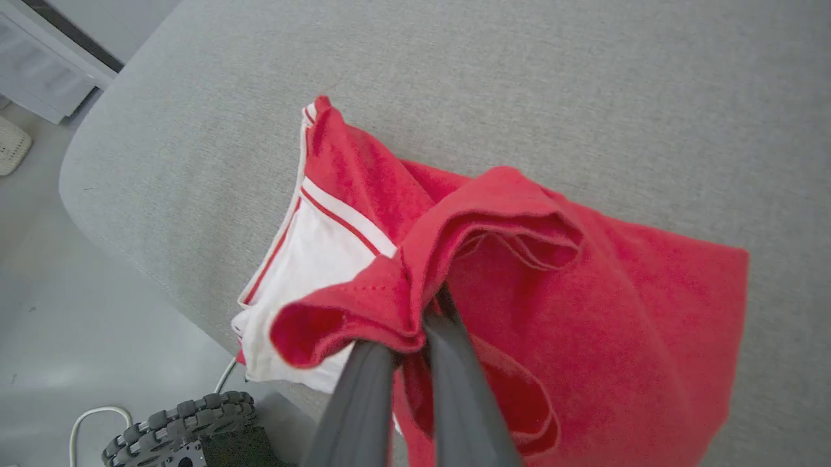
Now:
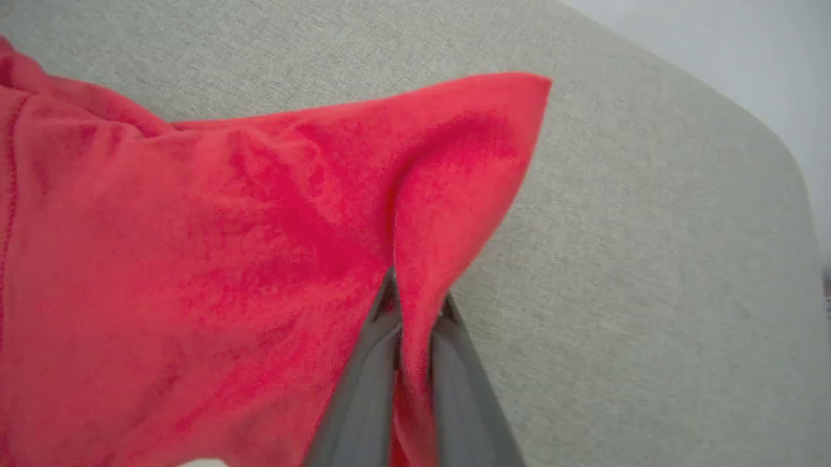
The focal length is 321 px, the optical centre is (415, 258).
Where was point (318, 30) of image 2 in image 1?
[583, 22]
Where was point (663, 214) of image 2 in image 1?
out of view
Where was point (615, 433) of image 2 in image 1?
out of view
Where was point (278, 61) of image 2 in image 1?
[558, 58]
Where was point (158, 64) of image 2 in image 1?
[460, 86]
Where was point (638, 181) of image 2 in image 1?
out of view
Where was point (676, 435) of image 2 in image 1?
out of view
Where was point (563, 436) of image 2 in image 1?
out of view
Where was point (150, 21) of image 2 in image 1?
[440, 56]
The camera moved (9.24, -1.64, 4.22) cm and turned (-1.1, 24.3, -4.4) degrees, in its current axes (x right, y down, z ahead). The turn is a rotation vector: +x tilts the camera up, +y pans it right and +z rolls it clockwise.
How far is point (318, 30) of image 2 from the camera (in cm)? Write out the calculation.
Same point in image 1: (583, 22)
Lens distortion: small
Without the rotation = (583, 22) rotated by (1.1, -24.3, 4.4) degrees = (450, 49)
Shift in x = 450 - 318 = 132 px
Pixels from centre = 450 - 415 = 35 px
Depth = (focal length * move right - pixels from centre * move ahead) / shift = (321 * 9.24 - 35 * 4.22) / 132 = (2966.04 - 147.7) / 132 = 2818.34 / 132 = 21.4 cm
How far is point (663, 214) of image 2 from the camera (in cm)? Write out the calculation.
Same point in image 1: out of view, so can't triangulate
Estimated depth ≈ 20.4 cm
